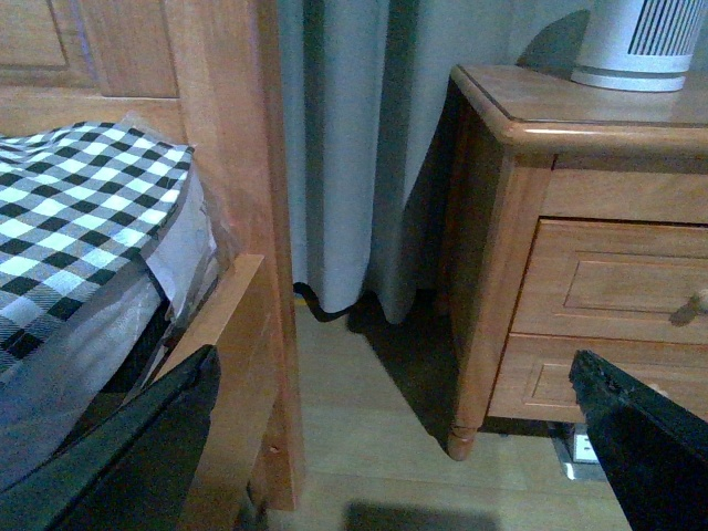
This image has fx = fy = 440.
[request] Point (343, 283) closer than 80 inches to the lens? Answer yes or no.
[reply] Yes.
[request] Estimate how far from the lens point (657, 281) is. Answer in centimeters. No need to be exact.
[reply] Point (657, 281) sits about 45 centimeters away.
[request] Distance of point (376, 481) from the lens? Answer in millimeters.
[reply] Roughly 623 millimeters from the viewpoint.
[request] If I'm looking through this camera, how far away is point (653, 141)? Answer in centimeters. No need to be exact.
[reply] It's about 37 centimeters away.
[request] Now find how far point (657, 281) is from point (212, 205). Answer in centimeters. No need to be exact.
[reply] Roughly 44 centimeters.
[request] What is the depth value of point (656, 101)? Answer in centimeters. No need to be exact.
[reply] I'd say 46 centimeters.
